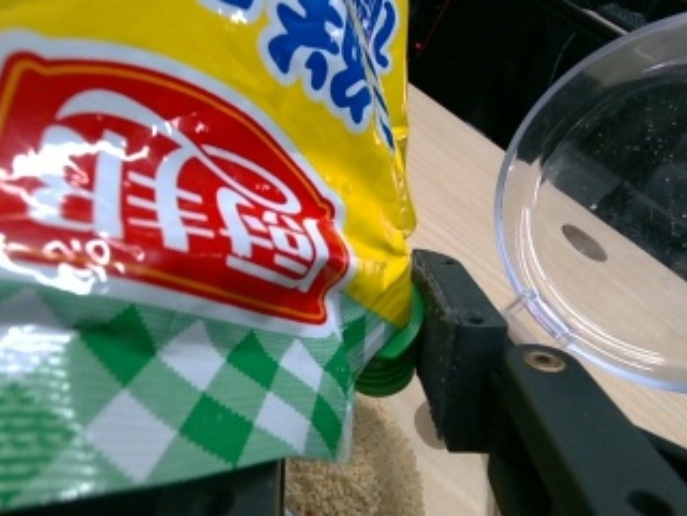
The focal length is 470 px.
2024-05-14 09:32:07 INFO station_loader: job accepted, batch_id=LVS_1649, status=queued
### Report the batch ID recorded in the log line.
LVS_1649

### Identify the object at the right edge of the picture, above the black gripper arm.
A round clear plastic container or lid

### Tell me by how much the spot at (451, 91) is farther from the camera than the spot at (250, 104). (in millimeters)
1922 mm.

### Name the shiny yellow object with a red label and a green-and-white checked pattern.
A plastic food bag

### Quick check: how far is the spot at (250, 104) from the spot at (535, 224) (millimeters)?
96 mm.

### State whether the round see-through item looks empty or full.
It looks empty.

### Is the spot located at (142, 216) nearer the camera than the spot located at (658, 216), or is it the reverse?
The spot located at (142, 216).

